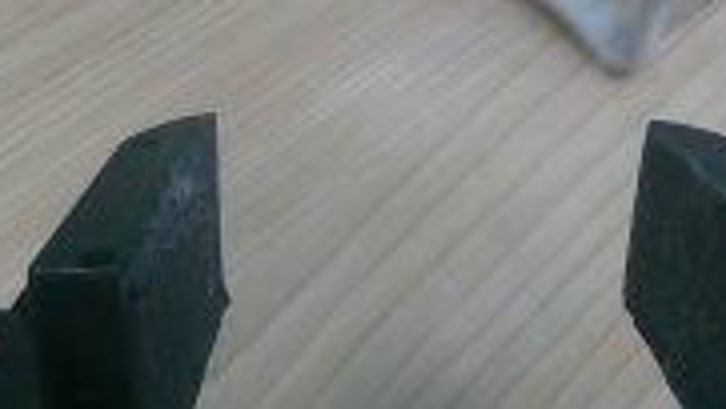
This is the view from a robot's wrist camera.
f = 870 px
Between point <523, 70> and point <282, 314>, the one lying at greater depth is point <523, 70>.
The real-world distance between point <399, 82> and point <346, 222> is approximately four centimetres.
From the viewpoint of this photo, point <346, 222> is seventeen centimetres away.
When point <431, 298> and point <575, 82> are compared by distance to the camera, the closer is point <431, 298>.
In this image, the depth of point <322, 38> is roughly nineteen centimetres.
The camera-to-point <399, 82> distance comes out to eighteen centimetres.
